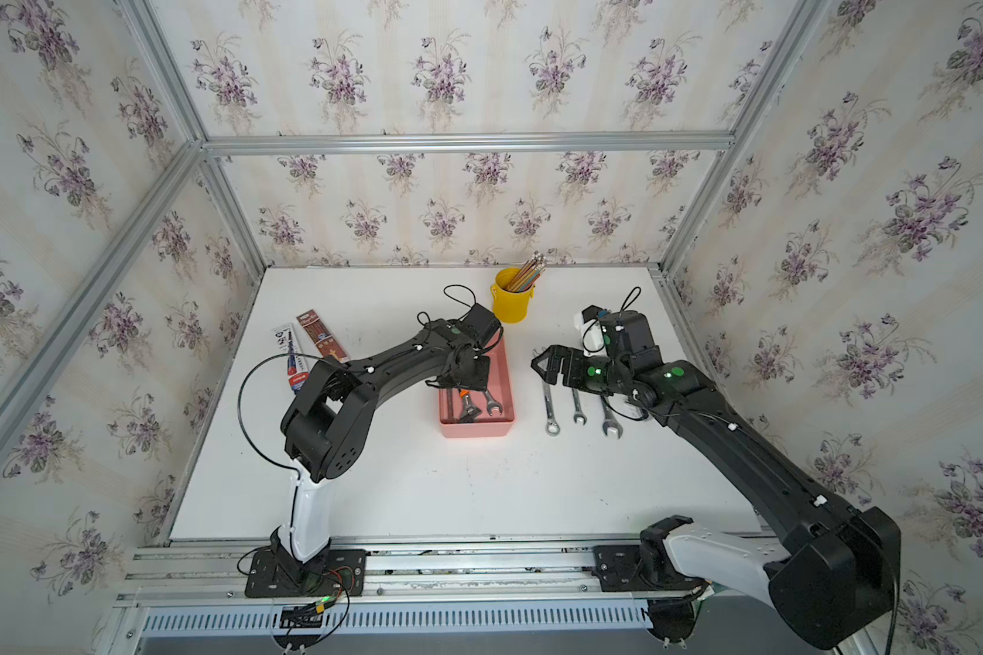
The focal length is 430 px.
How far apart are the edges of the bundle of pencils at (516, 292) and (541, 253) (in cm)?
11.3
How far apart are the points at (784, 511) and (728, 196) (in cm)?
83.2
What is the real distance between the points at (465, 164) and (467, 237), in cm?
22.0
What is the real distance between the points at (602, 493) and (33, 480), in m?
0.93
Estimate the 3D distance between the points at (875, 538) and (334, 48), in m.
1.04
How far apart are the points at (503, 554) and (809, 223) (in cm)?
84.1
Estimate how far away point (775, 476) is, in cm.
44.8
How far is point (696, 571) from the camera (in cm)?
59.8
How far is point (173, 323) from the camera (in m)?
0.89
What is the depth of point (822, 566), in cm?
38.4
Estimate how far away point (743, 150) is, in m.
0.97
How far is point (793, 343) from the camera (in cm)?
85.1
